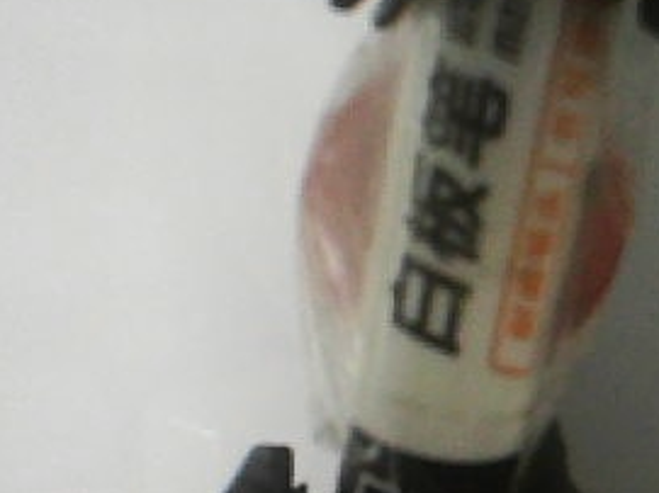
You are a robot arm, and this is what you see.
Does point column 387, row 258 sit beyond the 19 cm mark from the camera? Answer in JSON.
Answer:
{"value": false}
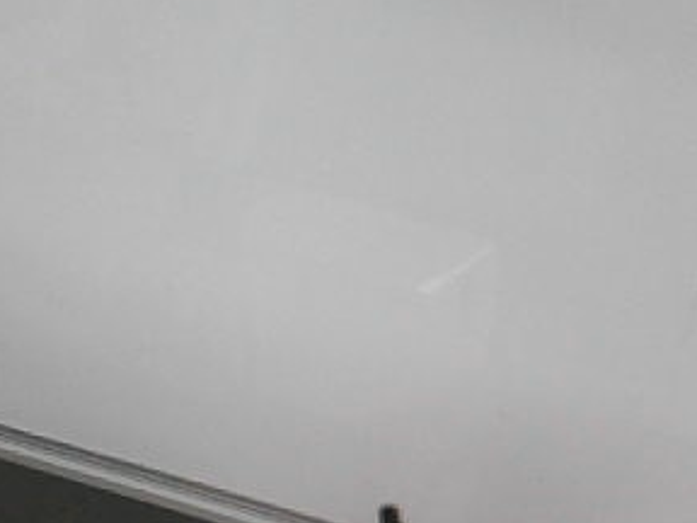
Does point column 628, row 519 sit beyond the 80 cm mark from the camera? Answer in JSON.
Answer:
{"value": false}
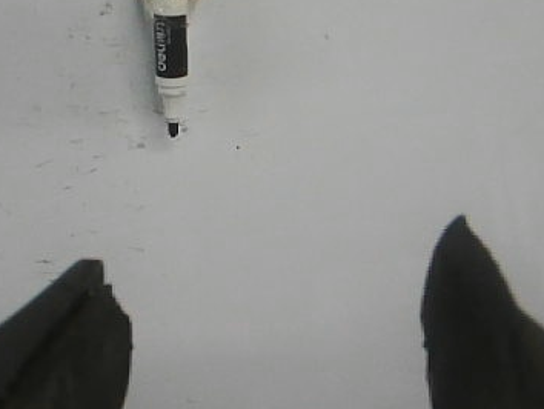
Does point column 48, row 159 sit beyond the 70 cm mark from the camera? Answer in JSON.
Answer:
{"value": false}
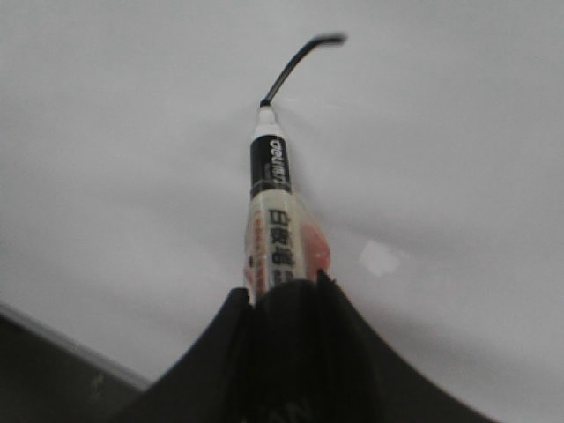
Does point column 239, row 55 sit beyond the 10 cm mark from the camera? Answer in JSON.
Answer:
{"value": true}
